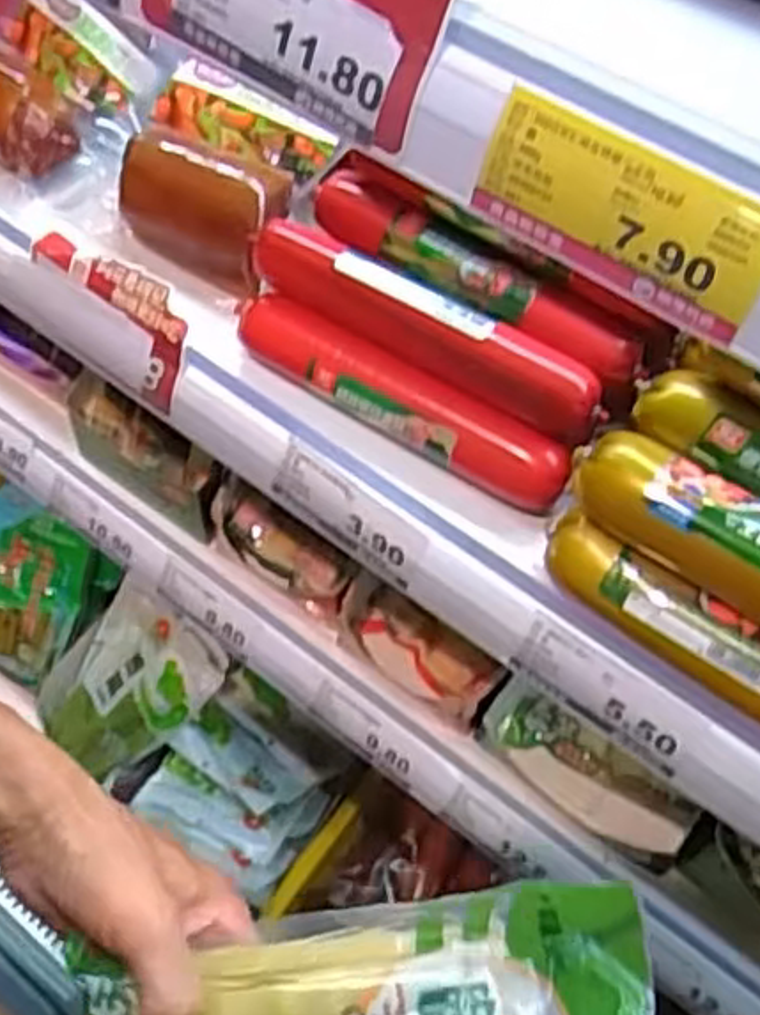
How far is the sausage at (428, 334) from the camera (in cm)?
52.6
